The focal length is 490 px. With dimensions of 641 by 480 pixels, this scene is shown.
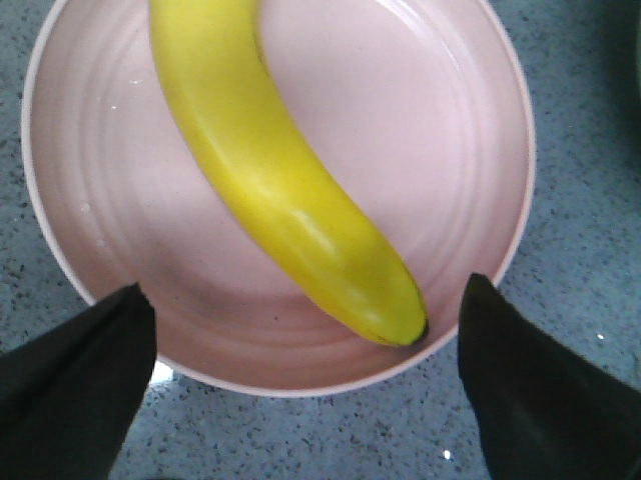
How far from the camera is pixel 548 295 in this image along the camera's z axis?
0.234 meters

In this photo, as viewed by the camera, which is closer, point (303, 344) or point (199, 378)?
point (199, 378)

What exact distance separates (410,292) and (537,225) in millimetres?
90

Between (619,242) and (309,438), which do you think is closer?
(309,438)

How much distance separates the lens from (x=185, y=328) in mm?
185

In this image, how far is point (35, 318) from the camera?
19.5cm

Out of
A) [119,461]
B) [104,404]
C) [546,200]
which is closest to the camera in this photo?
[104,404]

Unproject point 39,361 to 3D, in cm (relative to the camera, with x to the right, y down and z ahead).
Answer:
(-4.1, 2.1, 7.3)

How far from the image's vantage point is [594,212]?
0.793 ft

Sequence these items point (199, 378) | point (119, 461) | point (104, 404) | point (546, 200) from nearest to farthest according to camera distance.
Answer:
point (104, 404)
point (199, 378)
point (119, 461)
point (546, 200)

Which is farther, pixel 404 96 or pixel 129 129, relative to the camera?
pixel 404 96

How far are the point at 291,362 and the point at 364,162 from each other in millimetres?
91

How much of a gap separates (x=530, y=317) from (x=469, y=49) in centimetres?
12.6

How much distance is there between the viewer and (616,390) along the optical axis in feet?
0.234

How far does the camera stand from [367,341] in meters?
0.201

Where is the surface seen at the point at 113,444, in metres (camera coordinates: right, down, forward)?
(-0.038, 0.042, 0.091)

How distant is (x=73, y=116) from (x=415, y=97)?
0.142 m

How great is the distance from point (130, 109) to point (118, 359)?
5.42 inches

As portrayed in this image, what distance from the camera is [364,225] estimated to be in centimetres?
18.0

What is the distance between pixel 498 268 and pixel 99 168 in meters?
0.166

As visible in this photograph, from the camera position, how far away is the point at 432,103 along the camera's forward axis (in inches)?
8.87

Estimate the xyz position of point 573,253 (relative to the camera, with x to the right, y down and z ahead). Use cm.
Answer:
(12.1, 1.7, 23.8)

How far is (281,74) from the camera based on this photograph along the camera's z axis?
216mm
